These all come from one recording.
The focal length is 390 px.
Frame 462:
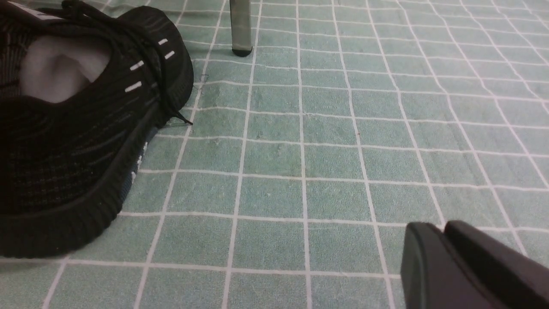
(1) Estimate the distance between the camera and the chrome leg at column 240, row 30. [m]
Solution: 0.415 m.
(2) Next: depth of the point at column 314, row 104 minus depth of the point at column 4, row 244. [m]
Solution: 0.149 m.
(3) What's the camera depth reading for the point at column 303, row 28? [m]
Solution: 0.487 m.
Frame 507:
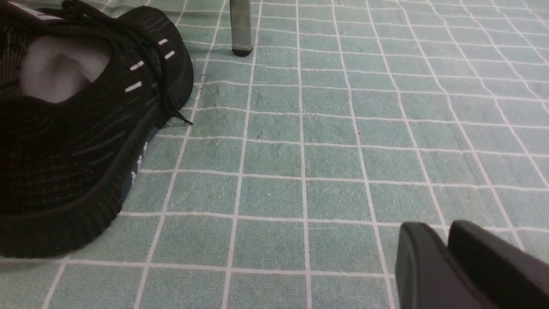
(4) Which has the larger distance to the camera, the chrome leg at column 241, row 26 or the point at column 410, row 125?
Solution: The chrome leg at column 241, row 26.
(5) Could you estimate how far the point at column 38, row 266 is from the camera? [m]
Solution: 0.235 m.
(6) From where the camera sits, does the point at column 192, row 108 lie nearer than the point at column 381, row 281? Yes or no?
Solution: No.
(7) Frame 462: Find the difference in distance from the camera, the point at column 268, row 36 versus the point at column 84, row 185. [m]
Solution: 0.234 m.
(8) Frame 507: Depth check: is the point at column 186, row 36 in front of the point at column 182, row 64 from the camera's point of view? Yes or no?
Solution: No.
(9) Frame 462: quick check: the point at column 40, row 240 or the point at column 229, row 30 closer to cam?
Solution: The point at column 40, row 240.
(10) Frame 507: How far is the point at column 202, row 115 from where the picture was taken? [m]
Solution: 0.350 m.
